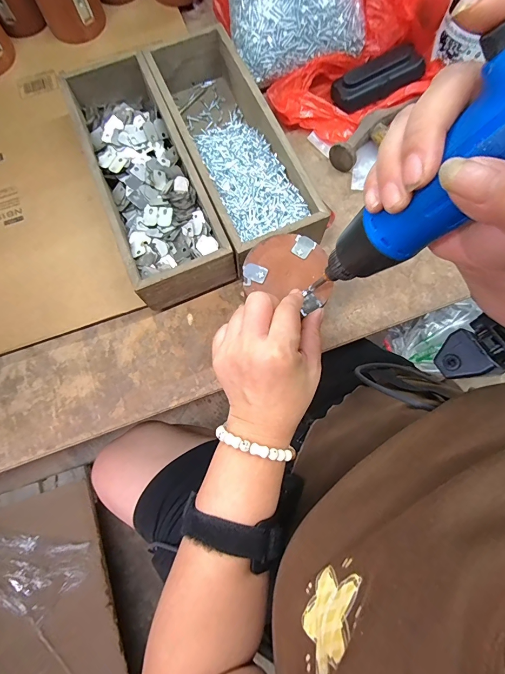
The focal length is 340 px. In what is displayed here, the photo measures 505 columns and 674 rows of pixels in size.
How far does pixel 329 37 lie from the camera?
414mm

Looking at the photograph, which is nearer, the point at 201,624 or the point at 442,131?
the point at 442,131

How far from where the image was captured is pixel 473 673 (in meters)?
0.10

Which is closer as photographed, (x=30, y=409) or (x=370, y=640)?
(x=370, y=640)

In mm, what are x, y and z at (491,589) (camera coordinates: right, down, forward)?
(79, 84, 113)

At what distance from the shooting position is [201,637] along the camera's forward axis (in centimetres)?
21.8

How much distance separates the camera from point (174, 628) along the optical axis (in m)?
0.22

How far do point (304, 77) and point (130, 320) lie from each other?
1.253ft

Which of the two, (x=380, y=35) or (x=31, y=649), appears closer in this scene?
(x=380, y=35)

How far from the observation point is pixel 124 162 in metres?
0.36

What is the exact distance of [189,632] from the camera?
0.716 feet

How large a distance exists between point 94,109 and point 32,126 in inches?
3.73

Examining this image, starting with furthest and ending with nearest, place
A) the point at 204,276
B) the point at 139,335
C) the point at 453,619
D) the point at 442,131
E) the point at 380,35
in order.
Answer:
the point at 380,35 → the point at 139,335 → the point at 204,276 → the point at 442,131 → the point at 453,619

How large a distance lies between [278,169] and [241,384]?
0.833 ft

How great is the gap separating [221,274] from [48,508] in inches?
32.71

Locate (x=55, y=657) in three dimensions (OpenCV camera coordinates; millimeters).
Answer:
(-438, 714, 755)

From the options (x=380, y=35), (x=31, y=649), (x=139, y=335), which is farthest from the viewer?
(x=31, y=649)

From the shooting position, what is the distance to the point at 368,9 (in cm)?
41.6

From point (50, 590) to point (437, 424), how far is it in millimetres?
973

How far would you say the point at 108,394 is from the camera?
1.205 ft

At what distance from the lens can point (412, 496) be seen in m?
0.18

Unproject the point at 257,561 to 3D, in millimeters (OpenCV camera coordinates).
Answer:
(4, 159, 241)
